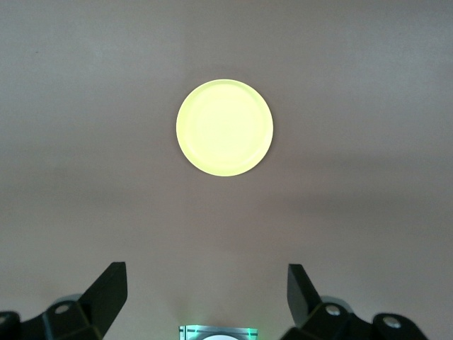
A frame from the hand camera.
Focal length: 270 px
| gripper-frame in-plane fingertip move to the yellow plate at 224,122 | 0.6 cm right, then 11.1 cm up |
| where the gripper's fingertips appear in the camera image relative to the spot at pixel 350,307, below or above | above |
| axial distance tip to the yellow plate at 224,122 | 38.4 cm |
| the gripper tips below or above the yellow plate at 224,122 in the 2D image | below |
